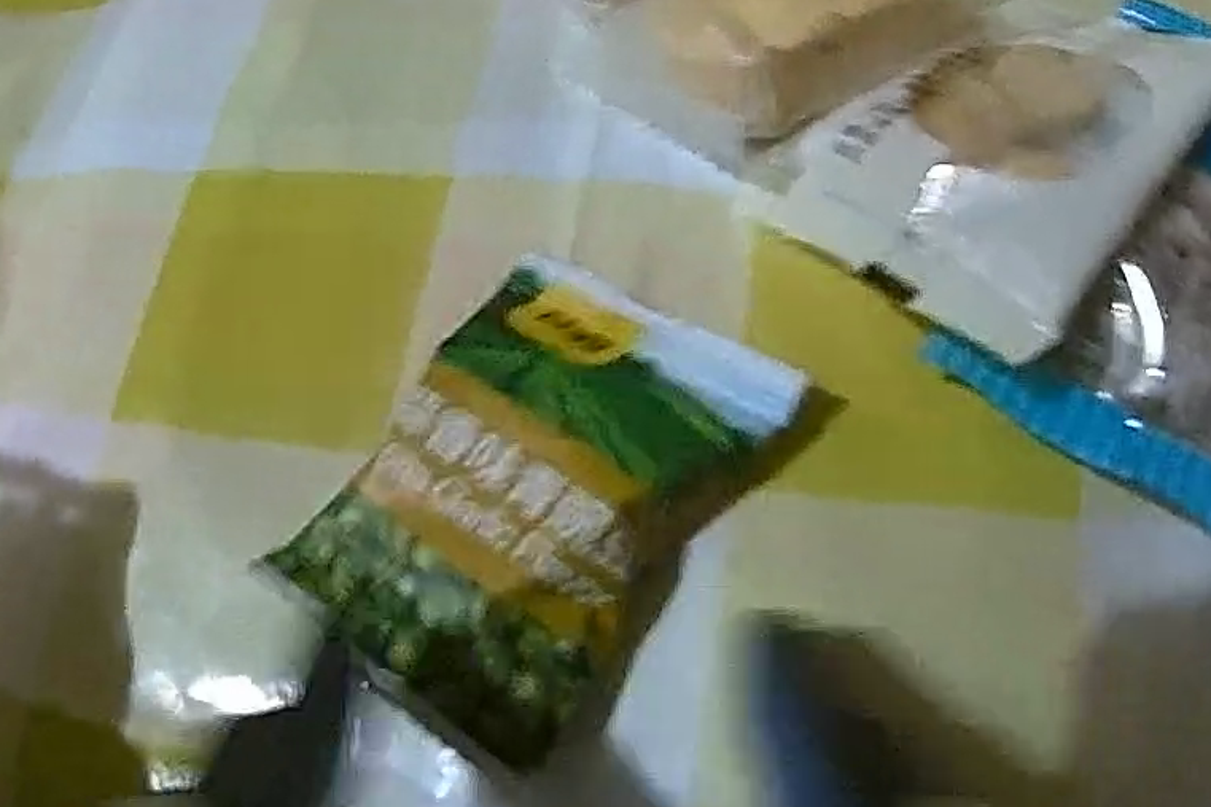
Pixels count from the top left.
> I want the one farther from the camera, the yellow-and-white checked cloth or the glossy green foil snack bag.
the yellow-and-white checked cloth
> What gripper opening do I need for the glossy green foil snack bag? Answer in inches. A rough figure will do.
3 inches
